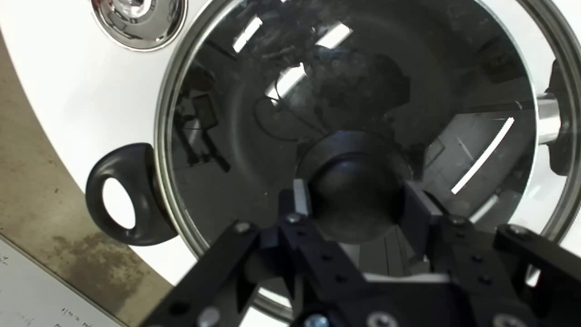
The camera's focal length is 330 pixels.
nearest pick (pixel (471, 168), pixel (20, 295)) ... pixel (471, 168)
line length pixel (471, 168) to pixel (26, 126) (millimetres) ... 1539
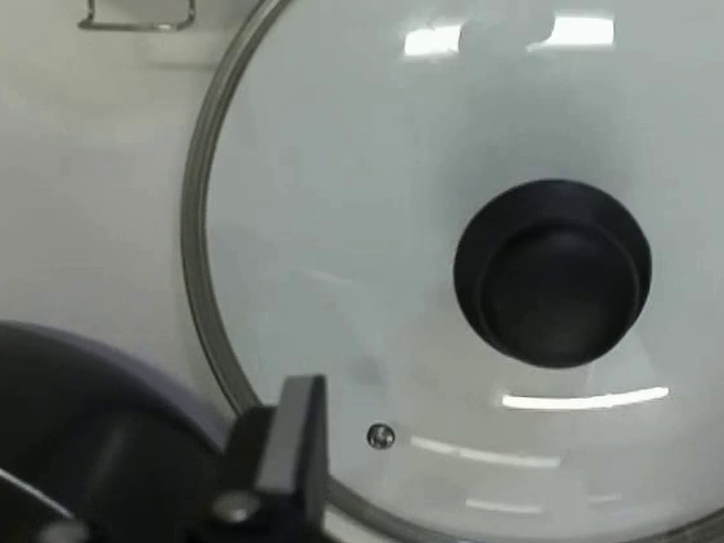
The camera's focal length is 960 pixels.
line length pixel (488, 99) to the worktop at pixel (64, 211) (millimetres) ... 160
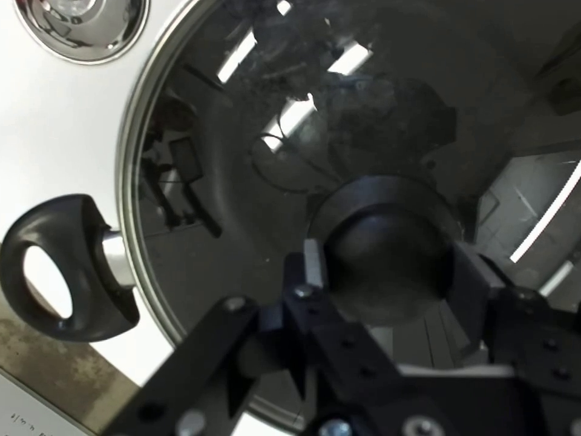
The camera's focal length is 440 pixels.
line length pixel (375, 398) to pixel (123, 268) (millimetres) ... 192
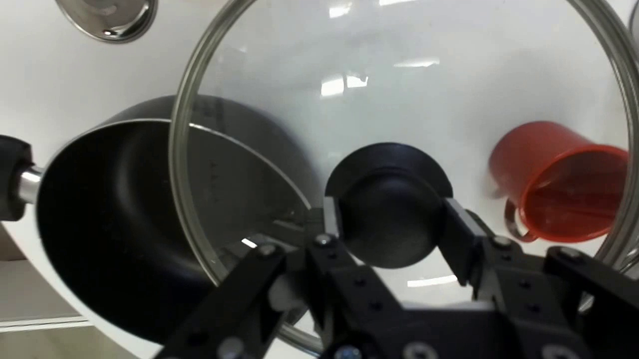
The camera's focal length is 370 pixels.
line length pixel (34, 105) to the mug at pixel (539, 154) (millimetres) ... 486
